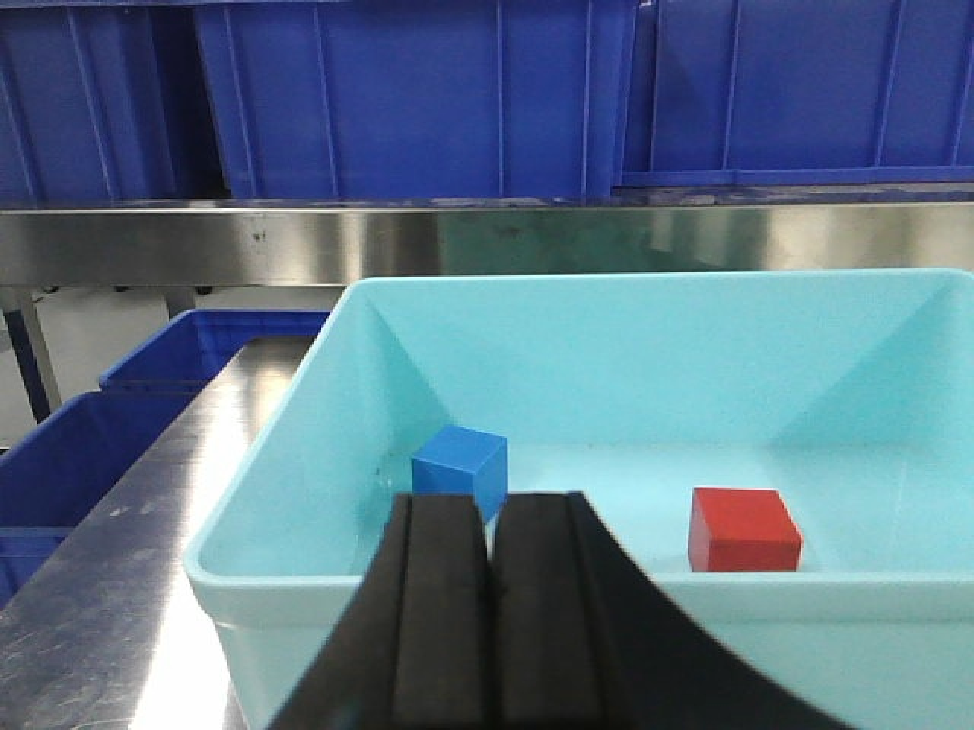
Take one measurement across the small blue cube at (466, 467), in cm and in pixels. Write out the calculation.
Physical span ≈ 4.6 cm
Endpoints: (422, 448), (508, 486)
Span in the image = √((508 − 422)² + (486 − 448)²) = 94 px
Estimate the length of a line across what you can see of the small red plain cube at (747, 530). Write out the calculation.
Physical span ≈ 4.3 cm
Endpoints: (690, 530), (799, 530)
Span in the image = 799 − 690 = 109 px
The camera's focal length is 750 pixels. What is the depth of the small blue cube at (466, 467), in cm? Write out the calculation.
Distance = focal length × physical span / span in the image = 750 × 4.6 / 94 = 36.7 cm
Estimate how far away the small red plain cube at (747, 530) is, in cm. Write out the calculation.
Distance = focal length × physical span / span in the image = 750 × 4.3 / 109 = 29.6 cm
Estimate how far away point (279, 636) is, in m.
0.193
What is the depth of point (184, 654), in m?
0.292
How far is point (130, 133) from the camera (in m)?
0.574
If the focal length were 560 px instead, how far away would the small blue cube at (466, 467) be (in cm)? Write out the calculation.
Distance = focal length × physical span / span in the image = 560 × 4.6 / 94 = 27.4 cm
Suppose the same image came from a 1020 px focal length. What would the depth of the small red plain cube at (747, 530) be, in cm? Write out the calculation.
Distance = focal length × physical span / span in the image = 1020 × 4.3 / 109 = 40.2 cm
